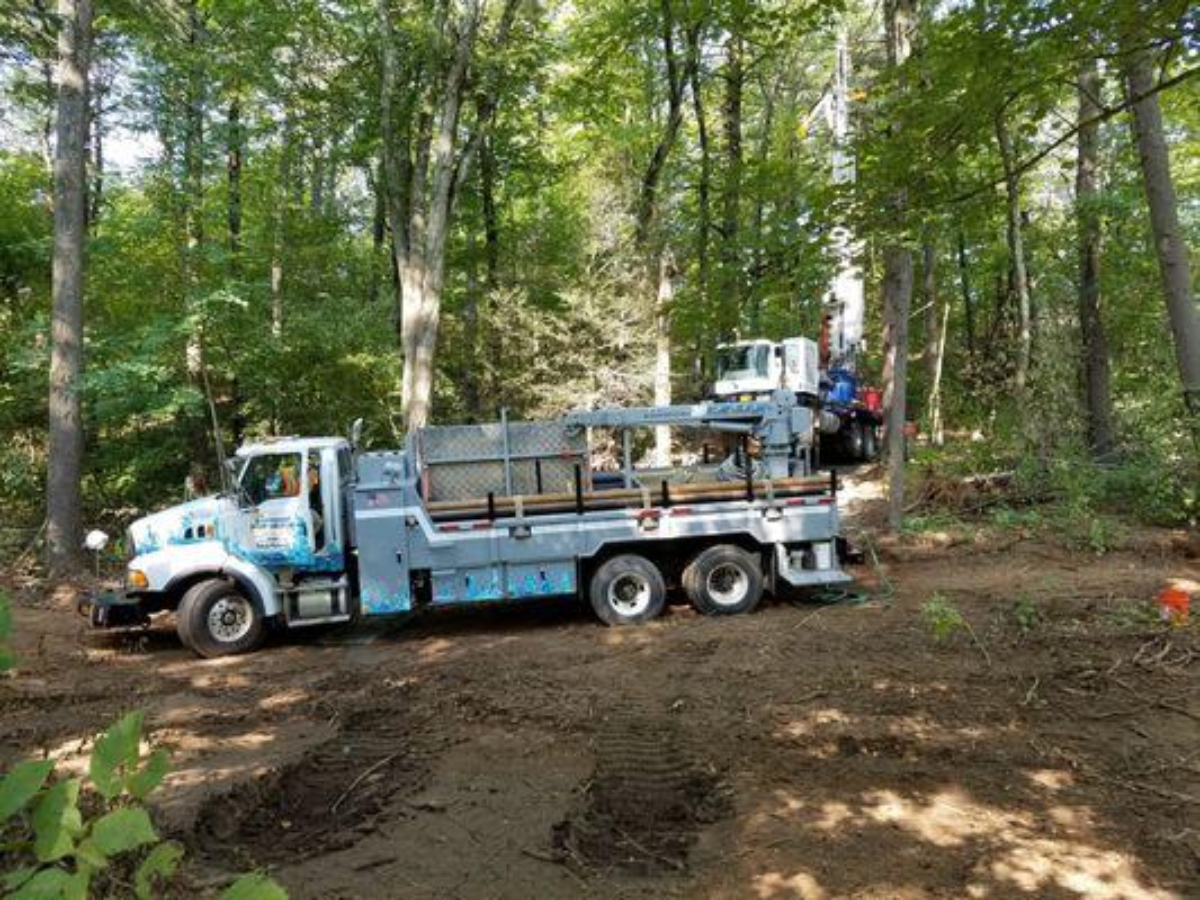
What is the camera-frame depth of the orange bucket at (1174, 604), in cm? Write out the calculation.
Edges: (1173, 584), (1173, 623)
Actual size parallel to the image plane ~ 34.5 cm
Apparent size = 623 - 584 = 39 px
Focal length ~ 870 px
Distance from the camera = focal length * actual size / apparent size = 870 * 34.5 / 39 = 769.6 cm
